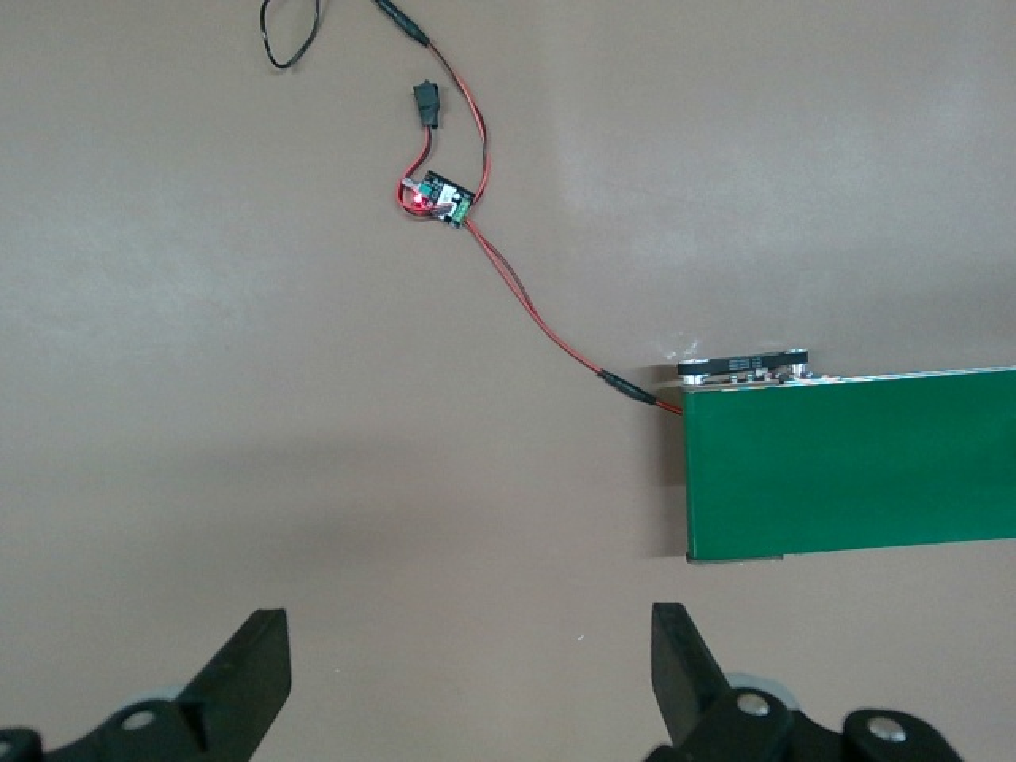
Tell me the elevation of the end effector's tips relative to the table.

roughly 42.8 centimetres

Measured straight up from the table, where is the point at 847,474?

roughly 7.0 centimetres

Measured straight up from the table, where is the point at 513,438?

roughly 0.0 centimetres

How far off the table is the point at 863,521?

roughly 7.2 centimetres

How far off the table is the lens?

roughly 58.3 centimetres

